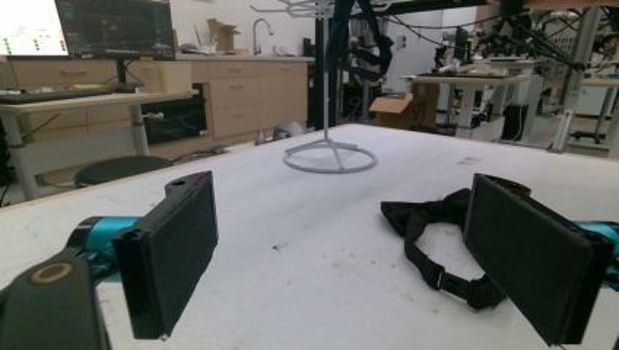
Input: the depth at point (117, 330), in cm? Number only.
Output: 17.1
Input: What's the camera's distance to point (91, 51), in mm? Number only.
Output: 1555
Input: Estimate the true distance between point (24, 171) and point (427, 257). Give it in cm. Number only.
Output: 178.6
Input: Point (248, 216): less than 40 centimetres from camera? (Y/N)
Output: Y
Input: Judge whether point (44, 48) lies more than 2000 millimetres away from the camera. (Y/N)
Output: N
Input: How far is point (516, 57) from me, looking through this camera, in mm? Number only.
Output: 1652
